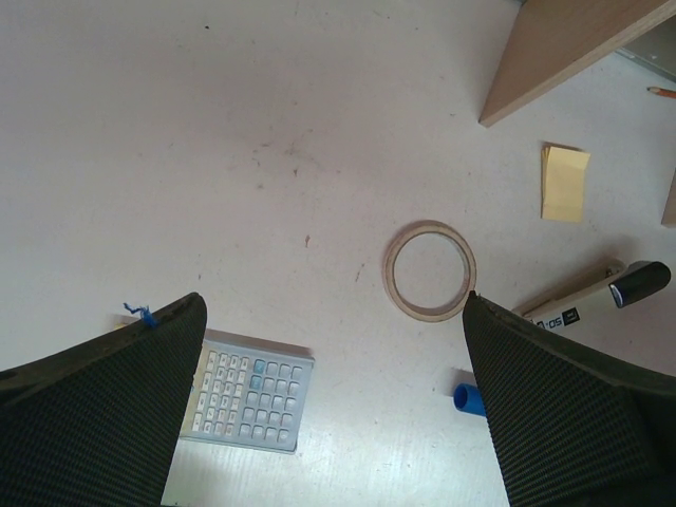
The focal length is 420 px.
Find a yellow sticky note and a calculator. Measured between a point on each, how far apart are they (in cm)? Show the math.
Yellow sticky note: at (564, 166), depth ≈ 43.7 cm
Calculator: at (249, 390), depth ≈ 34.1 cm
Offset across the image ≈ 37.4 cm
Depth offset = 43.7 - 34.1 = 9.6 cm
Total distance = √(offset across the image² + depth offset²) = √(37.4² + 9.6²) = 38.6 cm
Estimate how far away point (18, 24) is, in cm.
33.0
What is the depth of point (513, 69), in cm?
39.4
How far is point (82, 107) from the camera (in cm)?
33.6
